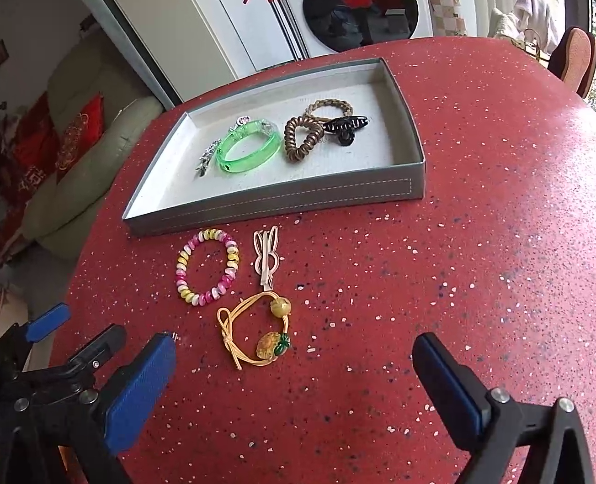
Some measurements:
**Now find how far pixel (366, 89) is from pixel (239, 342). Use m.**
0.308 meters.

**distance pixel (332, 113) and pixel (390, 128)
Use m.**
0.074 meters.

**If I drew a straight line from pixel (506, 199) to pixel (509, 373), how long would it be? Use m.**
0.128 meters.

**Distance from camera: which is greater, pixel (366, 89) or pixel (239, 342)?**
Pixel (366, 89).

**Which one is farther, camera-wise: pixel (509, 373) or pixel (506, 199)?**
Pixel (506, 199).

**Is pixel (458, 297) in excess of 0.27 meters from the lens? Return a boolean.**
False

